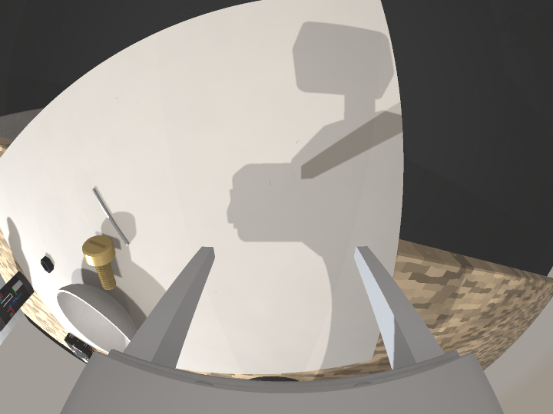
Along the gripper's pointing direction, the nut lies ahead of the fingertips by 26 millimeters.
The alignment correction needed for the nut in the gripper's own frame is 303 millimeters left and 71 millimeters down.
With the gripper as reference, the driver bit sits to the left.
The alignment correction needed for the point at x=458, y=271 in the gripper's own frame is 183 millimeters right and 62 millimeters down.
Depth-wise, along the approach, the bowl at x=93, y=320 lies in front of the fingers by 22 millimeters.
